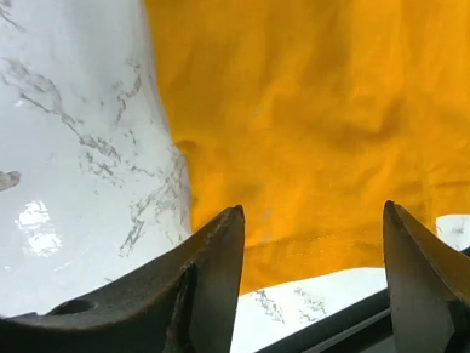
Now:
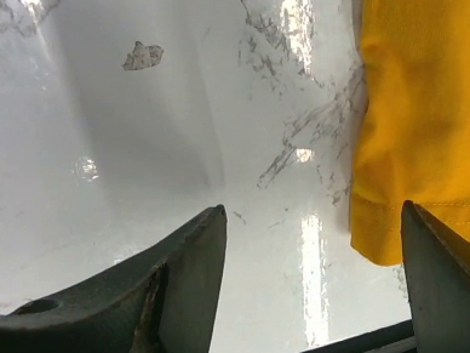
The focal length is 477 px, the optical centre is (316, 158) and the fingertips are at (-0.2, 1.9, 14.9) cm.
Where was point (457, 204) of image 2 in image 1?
[284, 241]
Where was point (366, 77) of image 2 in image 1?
[186, 162]
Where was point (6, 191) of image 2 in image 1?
out of view
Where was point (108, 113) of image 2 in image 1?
out of view
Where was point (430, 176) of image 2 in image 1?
[256, 224]
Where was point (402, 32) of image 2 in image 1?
[201, 128]
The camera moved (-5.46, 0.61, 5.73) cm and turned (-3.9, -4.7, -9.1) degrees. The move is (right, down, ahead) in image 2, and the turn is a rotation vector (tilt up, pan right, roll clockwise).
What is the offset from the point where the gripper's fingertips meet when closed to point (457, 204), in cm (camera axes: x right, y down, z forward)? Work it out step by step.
In image 1: (284, 241)
Lens distortion: small
Corrected for the turn = (284, 241) rotated by (3.9, 4.7, 9.1) degrees = (313, 205)
Shift in x = 313 - 457 = -144 px
Pixels from centre = 313 - 316 = -3 px
Depth = (focal length * move right - pixels from centre * move ahead) / shift = (477 * (-5.46) - (-3) * 5.73) / (-144) = (-2604.42 - (-17.19)) / (-144) = -2587.23 / (-144) = 18.0 cm
Right of the camera = (x - centre x) * depth / focal length = (457 - 316) * 18.0 / 477 = 5.3 cm
Down from the camera = (y - centre y) * depth / focal length = (204 - 158) * 18.0 / 477 = 1.7 cm
From the fingertips = (right, down, depth) - fingertips = (5.3, 1.7, 18.0) - (-0.2, 1.9, 14.9) = (5.5, -0.2, 3.1) cm
If I closed now, would that point be between the fingertips? no
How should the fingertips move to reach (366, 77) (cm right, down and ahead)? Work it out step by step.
In image 1: (186, 162)
Lens distortion: small
Corrected for the turn = (186, 162) rotated by (3.9, 4.7, 9.1) degrees = (230, 113)
Shift in x = 230 - 366 = -136 px
Pixels from centre = 230 - 316 = -86 px
Depth = (focal length * move right - pixels from centre * move ahead) / shift = (477 * (-5.46) - (-86) * 5.73) / (-136) = (-2604.42 - (-492.78)) / (-136) = -2111.64 / (-136) = 15.5 cm
Right of the camera = (x - centre x) * depth / focal length = (366 - 316) * 15.5 / 477 = 1.6 cm
Down from the camera = (y - centre y) * depth / focal length = (77 - 158) * 15.5 / 477 = -2.6 cm
From the fingertips = (right, down, depth) - fingertips = (1.6, -2.6, 15.5) - (-0.2, 1.9, 14.9) = (1.8, -4.5, 0.6) cm
If I closed now, would that point be between the fingertips? no
